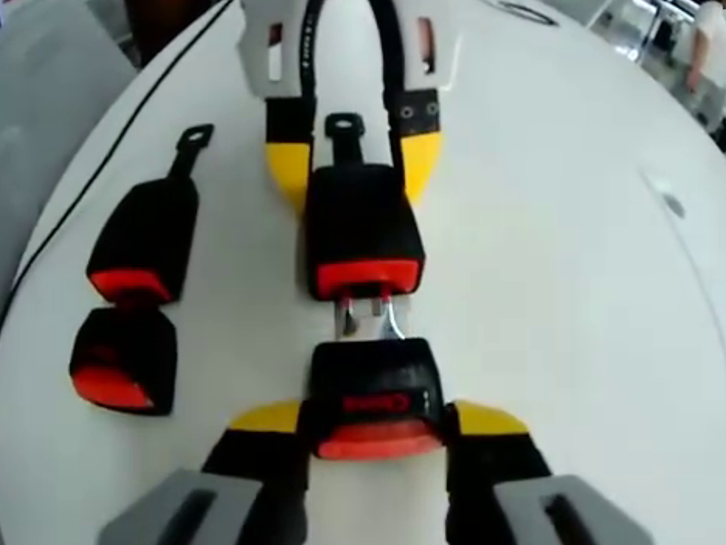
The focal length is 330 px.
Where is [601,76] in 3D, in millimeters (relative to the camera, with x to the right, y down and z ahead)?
(429, -345, 393)

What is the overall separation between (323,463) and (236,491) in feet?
0.228

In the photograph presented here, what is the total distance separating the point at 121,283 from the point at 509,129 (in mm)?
298

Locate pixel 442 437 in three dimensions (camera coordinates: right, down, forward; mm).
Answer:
(29, 60, 106)

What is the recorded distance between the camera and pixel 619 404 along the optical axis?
0.131 metres

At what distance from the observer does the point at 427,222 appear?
18.3 centimetres

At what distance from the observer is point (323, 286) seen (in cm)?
14.1

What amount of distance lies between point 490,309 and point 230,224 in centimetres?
14.9

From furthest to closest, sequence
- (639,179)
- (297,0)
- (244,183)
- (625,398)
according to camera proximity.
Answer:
(639,179), (244,183), (625,398), (297,0)

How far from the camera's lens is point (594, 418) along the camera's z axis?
0.419 feet

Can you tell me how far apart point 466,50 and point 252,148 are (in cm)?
31.8

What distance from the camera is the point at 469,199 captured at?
0.641 feet

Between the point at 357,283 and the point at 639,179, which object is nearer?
the point at 357,283

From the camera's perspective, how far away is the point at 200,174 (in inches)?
7.71

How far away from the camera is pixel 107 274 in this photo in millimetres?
121

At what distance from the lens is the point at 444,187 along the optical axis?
7.85 inches

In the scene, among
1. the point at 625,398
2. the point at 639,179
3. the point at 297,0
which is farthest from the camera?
the point at 639,179

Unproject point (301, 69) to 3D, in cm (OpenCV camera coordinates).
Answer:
(-2.7, -8.8, 12.1)

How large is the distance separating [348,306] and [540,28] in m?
0.780

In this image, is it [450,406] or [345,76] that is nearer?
[450,406]

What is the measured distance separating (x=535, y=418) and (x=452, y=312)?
68 millimetres

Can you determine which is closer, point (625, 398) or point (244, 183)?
point (625, 398)

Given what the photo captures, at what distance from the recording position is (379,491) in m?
0.113
